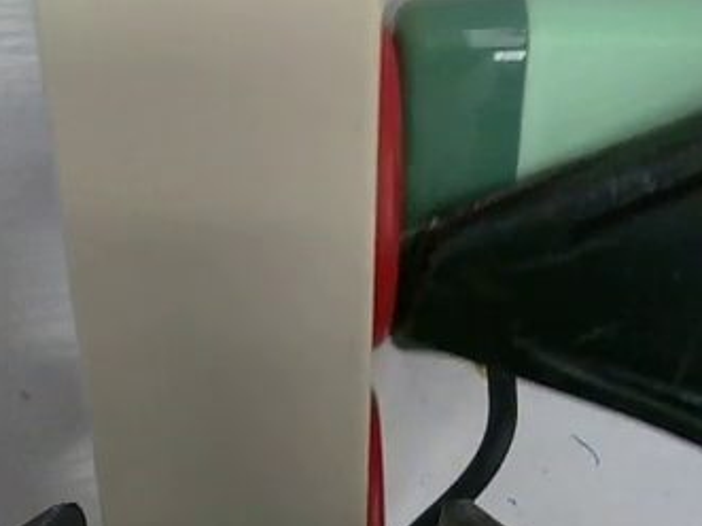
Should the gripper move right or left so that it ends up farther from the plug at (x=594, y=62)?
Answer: left
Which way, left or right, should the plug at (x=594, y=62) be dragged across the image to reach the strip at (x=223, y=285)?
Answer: left
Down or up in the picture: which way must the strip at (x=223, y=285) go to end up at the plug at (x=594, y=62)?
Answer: up
